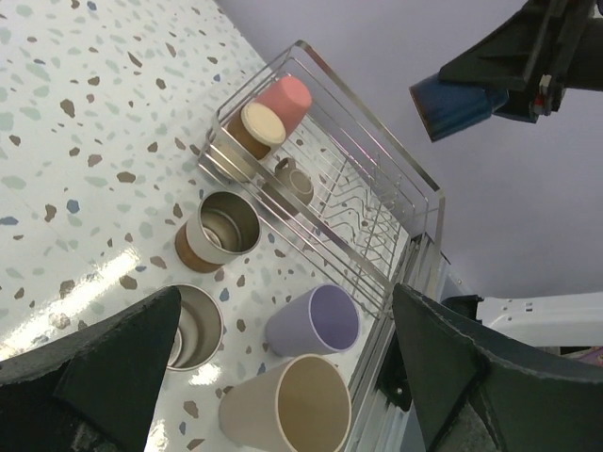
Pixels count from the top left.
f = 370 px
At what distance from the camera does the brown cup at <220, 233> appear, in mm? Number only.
461
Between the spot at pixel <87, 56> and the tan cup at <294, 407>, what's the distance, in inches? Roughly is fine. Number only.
20
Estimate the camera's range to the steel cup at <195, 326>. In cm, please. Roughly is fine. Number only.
38
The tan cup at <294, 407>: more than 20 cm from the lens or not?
yes
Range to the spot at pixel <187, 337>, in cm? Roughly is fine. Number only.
39
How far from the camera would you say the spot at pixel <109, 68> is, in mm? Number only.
481
